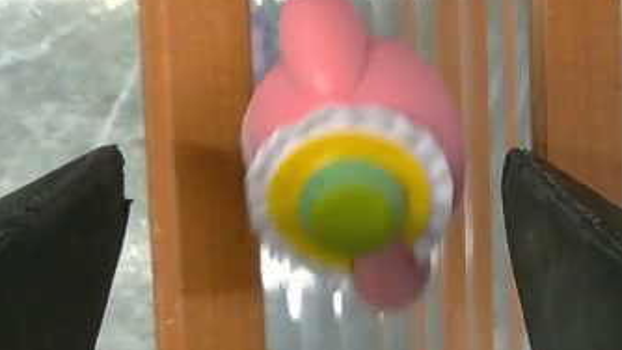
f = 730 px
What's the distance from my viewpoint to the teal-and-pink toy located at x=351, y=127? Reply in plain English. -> About 11.1 centimeters from the camera.
